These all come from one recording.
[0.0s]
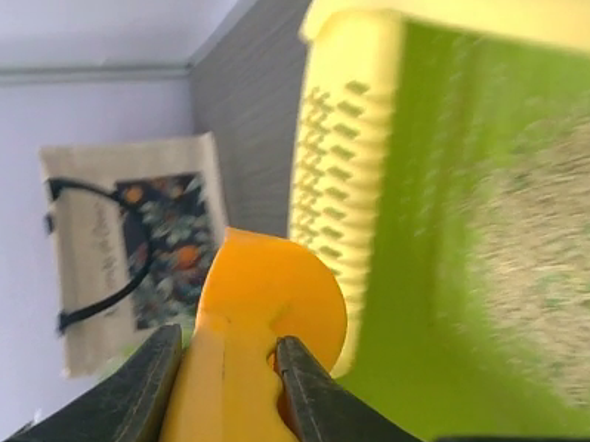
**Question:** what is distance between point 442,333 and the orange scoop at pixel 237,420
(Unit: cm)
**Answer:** 31.4

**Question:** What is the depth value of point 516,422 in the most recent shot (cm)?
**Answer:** 33.4

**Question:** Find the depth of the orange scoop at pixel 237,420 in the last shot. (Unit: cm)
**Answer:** 9.5

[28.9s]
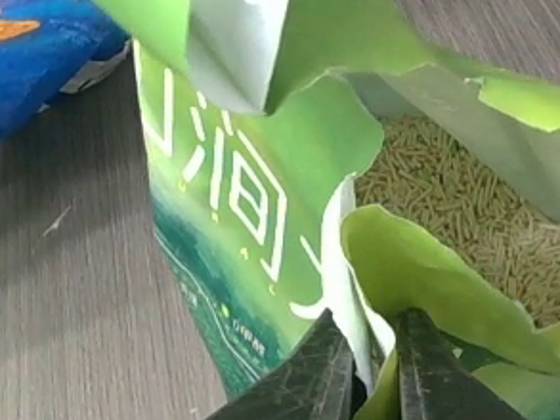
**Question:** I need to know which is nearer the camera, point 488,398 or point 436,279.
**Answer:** point 488,398

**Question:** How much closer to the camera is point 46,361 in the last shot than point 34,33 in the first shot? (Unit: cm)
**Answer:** 39.0

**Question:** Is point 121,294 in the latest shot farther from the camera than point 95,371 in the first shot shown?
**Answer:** No.

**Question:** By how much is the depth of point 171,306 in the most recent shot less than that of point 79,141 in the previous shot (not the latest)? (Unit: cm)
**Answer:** 59.0

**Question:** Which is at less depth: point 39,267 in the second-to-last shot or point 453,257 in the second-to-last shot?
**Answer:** point 453,257 in the second-to-last shot

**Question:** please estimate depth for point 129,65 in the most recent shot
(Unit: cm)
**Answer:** 53.1

